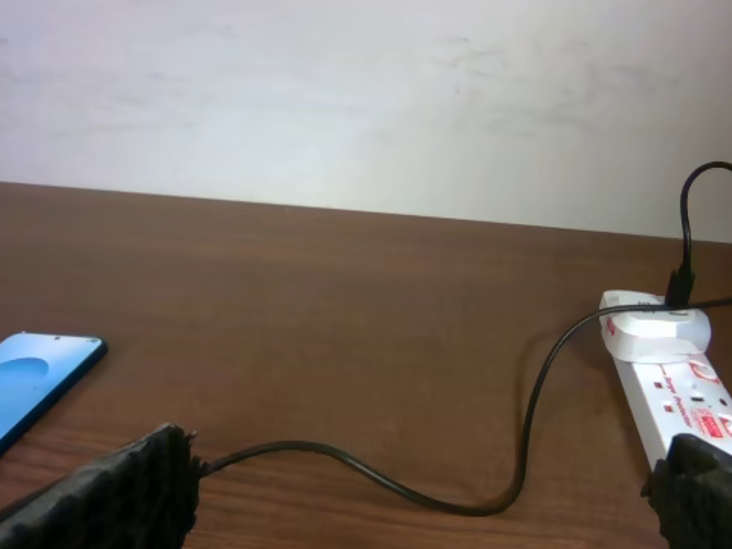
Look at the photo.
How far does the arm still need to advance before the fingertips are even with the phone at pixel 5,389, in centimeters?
18.3 cm
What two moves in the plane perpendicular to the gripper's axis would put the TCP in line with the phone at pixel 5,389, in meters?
left 0.276 m, then down 0.129 m
